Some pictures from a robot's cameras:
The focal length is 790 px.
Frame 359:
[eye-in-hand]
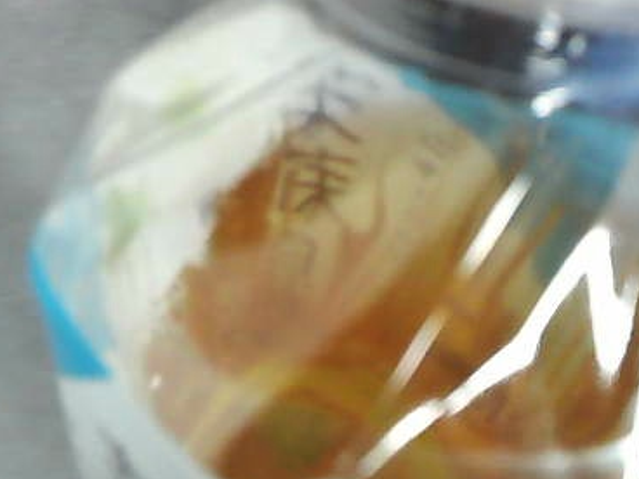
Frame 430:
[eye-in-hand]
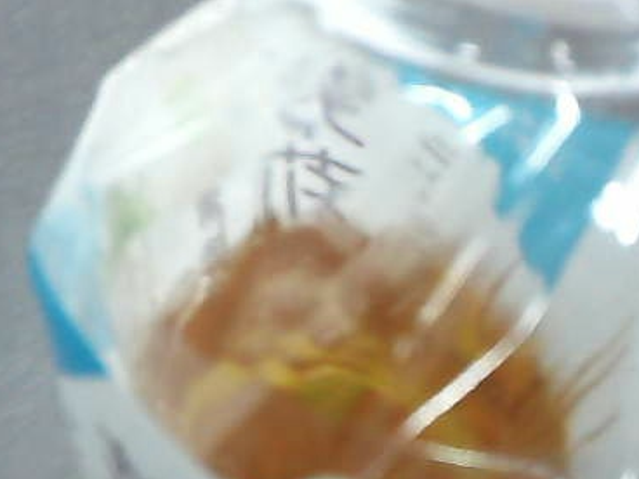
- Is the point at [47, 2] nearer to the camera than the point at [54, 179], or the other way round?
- Between the point at [54, 179] and the point at [47, 2], the lens is nearest to the point at [54, 179].
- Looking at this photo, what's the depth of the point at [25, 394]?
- Measured from the camera, the point at [25, 394] is 40.6 cm away.
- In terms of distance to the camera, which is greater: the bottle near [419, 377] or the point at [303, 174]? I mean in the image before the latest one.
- Of the bottle near [419, 377] and the point at [303, 174], the one with the larger depth is the point at [303, 174].
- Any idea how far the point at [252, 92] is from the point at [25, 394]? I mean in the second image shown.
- The estimated distance from the point at [25, 394] to the point at [252, 92] is 19.6 cm.
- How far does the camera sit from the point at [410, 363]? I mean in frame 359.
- Along the camera's viewing axis, the point at [410, 363] is 15.6 cm out.
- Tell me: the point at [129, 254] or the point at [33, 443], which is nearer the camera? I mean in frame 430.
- Between the point at [33, 443] and the point at [129, 254], the nearer to the camera turns out to be the point at [129, 254].
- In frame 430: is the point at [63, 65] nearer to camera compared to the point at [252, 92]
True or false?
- false
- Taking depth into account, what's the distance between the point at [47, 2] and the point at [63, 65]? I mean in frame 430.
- Measured point to point, the point at [47, 2] and the point at [63, 65] are 7.4 cm apart.
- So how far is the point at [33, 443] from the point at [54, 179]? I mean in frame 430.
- The 3D distance between the point at [33, 443] and the point at [54, 179] comes to 17.5 cm.
